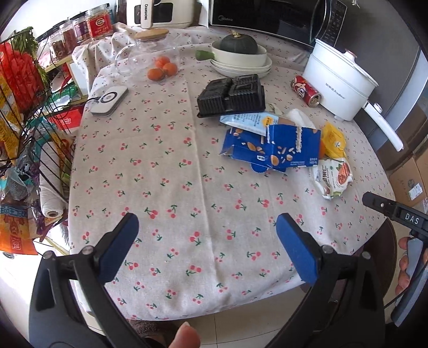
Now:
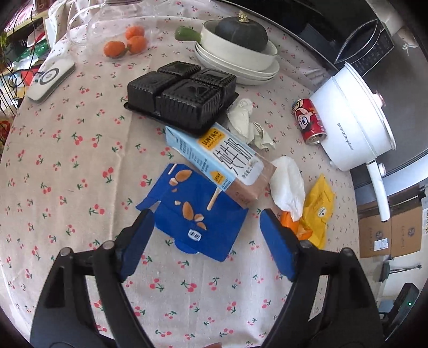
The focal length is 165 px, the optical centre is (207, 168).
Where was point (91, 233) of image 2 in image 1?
[184, 178]
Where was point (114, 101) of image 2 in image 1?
[173, 104]
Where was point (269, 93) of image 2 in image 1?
[271, 81]
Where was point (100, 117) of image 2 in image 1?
[167, 113]
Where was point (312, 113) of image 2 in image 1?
[305, 83]
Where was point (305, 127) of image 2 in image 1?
[304, 95]
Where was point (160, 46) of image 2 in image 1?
[186, 68]
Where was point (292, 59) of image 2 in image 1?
[279, 52]
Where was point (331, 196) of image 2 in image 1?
[340, 134]
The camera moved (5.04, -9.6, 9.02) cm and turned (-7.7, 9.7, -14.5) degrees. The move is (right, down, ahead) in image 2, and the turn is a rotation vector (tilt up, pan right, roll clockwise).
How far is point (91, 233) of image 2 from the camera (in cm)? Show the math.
In image 1: (184, 178)
Lens distortion: too large to triangulate
Estimated depth ~ 12.9 cm
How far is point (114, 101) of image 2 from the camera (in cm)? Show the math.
In image 1: (173, 104)
Lens distortion: too large to triangulate
Estimated depth ~ 18.5 cm
